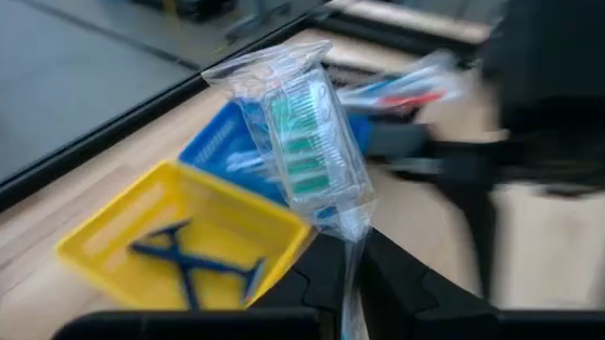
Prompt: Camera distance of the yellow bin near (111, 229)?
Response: approximately 11.2 inches

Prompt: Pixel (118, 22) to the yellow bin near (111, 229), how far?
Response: approximately 127.4 inches

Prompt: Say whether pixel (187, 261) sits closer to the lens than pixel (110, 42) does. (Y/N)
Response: Y

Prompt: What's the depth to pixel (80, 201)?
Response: approximately 14.3 inches

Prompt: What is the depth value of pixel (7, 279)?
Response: approximately 11.8 inches

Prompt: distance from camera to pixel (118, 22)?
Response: approximately 116.3 inches

